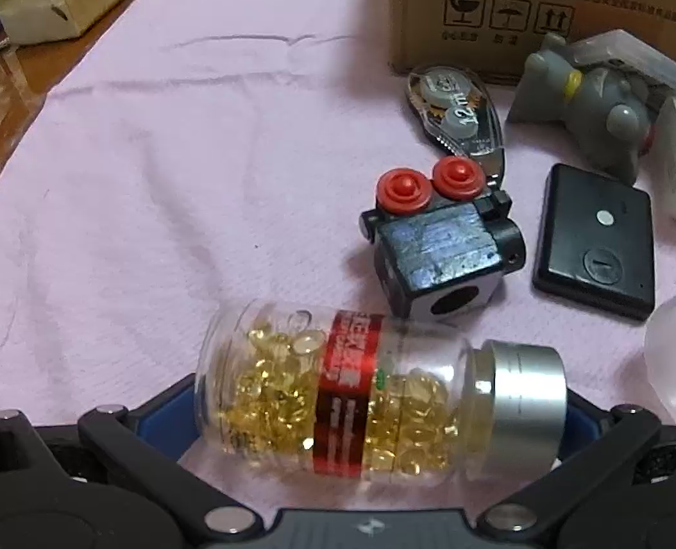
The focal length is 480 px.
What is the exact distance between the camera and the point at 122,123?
0.235 m

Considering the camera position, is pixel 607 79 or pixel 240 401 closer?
pixel 240 401

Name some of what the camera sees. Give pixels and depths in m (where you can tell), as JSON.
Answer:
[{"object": "open cardboard box", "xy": [569, 1], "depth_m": 0.190}, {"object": "tape dispenser", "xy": [455, 106], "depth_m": 0.209}, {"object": "black flat box", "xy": [593, 241], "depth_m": 0.168}, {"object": "clear capsule bottle", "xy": [377, 393]}, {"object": "grey elephant toy", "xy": [586, 106], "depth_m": 0.184}]

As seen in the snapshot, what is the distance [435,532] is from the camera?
0.188 ft

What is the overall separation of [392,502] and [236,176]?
0.482 ft

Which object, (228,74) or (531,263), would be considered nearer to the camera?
(531,263)

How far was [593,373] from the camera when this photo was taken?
0.147 meters

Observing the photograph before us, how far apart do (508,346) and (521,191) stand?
0.331 ft

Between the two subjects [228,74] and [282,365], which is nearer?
[282,365]

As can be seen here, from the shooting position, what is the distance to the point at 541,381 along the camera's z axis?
106 millimetres

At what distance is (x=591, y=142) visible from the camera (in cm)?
18.9

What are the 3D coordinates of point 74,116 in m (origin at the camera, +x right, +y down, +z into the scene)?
(-0.160, -0.093, 0.245)

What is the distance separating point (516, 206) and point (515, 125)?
0.056 meters

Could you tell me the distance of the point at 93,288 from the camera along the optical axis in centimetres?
17.6

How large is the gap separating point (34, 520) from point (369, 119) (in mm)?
212

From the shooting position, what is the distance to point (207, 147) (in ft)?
0.712

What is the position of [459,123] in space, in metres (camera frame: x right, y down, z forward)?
(0.054, -0.068, 0.203)

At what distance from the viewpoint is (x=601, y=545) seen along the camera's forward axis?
48mm
